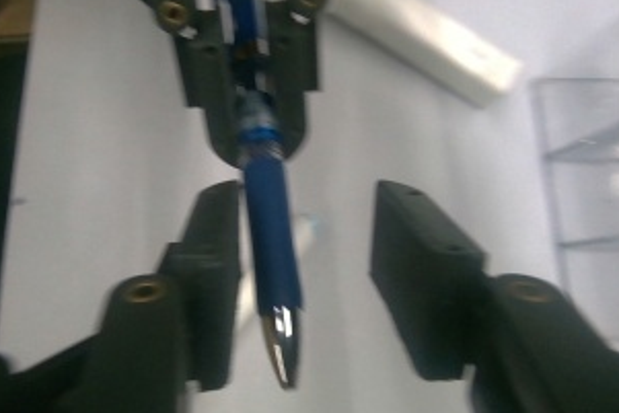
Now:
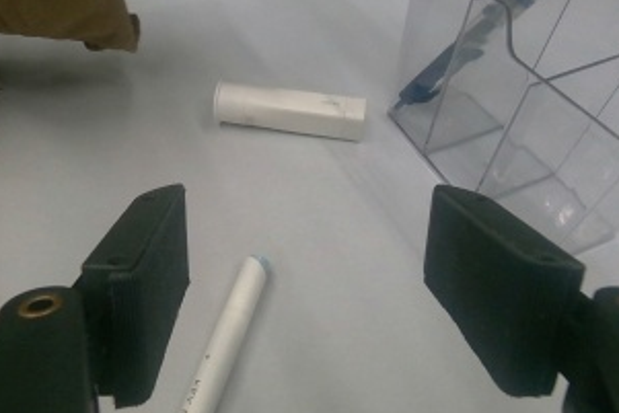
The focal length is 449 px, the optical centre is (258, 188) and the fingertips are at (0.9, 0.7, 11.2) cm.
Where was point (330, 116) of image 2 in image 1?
[471, 71]
